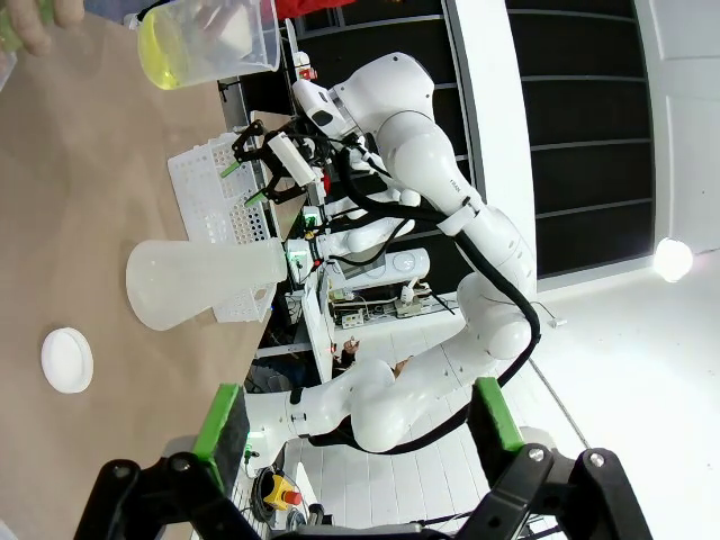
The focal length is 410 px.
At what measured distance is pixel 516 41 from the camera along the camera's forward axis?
3.832m

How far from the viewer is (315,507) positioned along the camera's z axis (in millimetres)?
1081

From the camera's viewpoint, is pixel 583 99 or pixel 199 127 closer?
pixel 199 127

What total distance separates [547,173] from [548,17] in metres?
1.956

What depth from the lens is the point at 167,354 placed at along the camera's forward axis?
17.55 inches

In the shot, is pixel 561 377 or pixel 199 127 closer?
pixel 199 127

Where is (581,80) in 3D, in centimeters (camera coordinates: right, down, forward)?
(272.4, -240.9, 404.6)

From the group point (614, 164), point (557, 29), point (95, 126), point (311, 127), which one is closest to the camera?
point (95, 126)

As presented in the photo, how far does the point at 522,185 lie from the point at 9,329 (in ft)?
15.695

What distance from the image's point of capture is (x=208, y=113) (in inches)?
28.54

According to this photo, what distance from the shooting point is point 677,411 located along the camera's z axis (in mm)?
2669

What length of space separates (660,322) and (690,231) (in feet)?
5.052

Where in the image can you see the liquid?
(167, 51)

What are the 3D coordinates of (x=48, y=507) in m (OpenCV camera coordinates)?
(-0.224, 0.167, 0.196)

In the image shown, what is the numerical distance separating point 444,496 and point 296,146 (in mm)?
2850

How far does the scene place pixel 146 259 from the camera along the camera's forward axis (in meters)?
0.392

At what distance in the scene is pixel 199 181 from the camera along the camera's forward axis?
53.2cm

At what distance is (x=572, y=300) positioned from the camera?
4.662 meters
